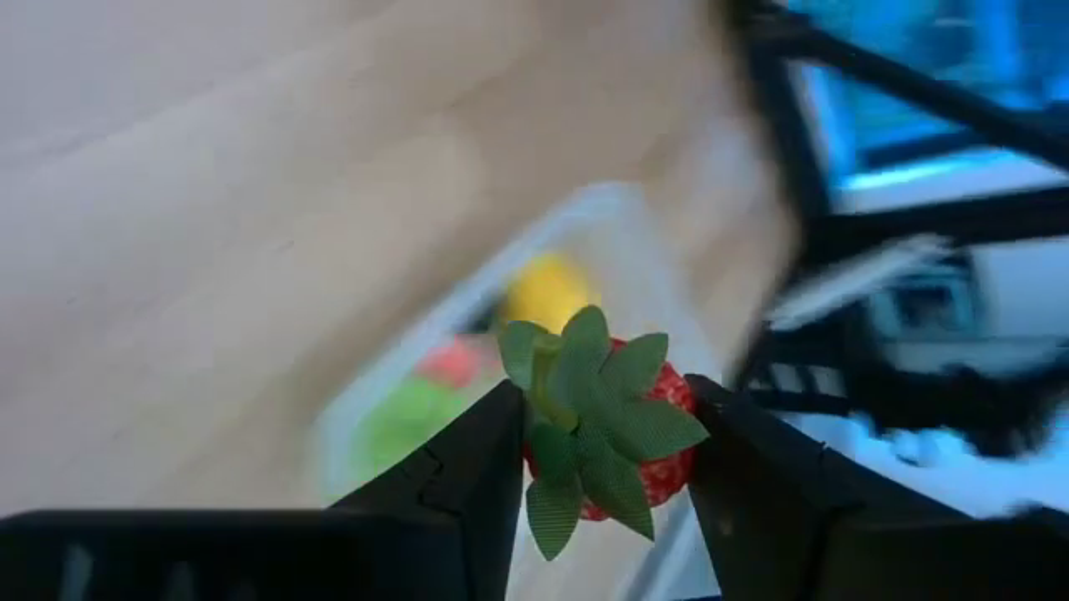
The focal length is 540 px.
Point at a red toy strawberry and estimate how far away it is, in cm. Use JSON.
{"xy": [618, 431], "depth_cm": 8.7}
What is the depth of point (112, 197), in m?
0.166
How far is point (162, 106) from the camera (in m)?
0.176
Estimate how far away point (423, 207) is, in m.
0.242
